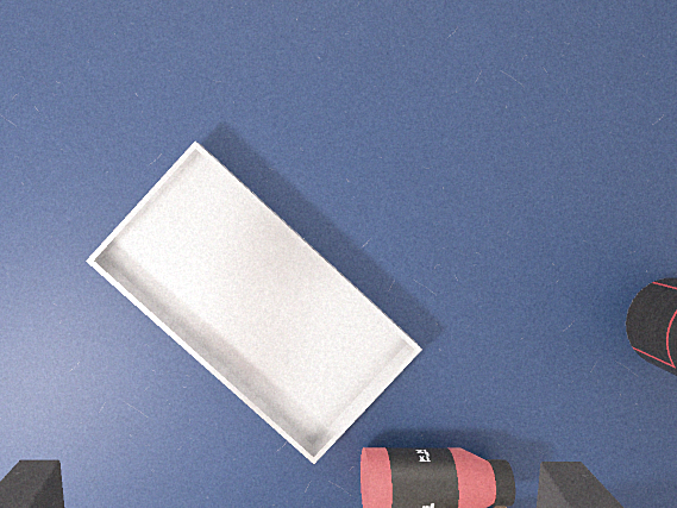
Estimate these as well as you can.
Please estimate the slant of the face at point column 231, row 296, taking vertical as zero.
90 deg.
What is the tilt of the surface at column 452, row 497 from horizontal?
1 deg.
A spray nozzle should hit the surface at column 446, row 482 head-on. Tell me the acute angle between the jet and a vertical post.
27 deg.
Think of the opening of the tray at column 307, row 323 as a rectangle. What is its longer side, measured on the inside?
20.3 centimetres.
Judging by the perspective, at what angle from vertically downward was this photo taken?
8 deg.
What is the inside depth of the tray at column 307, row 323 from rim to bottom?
2.1 centimetres.
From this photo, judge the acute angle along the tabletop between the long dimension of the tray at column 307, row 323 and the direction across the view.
43 deg.
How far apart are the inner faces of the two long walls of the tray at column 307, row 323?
10.3 centimetres.
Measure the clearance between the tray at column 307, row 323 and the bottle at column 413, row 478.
2.1 centimetres.
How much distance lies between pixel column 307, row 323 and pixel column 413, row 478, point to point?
12.5 centimetres.
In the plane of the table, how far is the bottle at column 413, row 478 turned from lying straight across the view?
1 deg.
